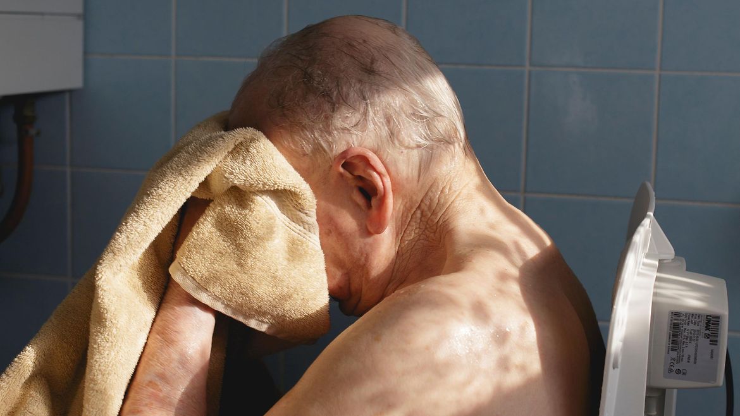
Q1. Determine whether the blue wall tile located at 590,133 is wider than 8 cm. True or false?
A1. true

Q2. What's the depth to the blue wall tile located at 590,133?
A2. 1.324 m

